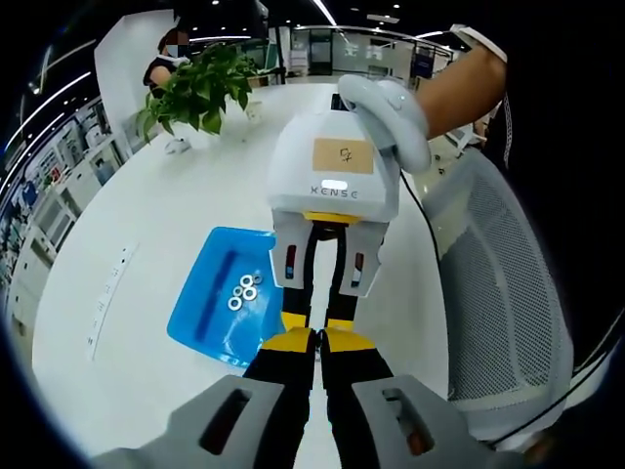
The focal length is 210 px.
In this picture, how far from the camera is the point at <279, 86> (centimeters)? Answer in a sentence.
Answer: The z-distance from the camera to the point at <279, 86> is 129.4 cm.
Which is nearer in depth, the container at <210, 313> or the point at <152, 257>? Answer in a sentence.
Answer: From the camera's viewpoint, the closer of the container at <210, 313> and the point at <152, 257> is the container at <210, 313>.
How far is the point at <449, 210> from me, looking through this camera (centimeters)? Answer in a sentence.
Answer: From the lens, the point at <449, 210> is about 33.8 cm away.
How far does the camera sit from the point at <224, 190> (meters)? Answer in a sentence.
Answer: In this image, the depth of the point at <224, 190> is roughly 0.412 m.
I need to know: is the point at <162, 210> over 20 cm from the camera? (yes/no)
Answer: yes
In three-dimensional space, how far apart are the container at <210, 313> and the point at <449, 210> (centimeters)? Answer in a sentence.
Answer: The 3D distance between the container at <210, 313> and the point at <449, 210> comes to 44.0 cm.
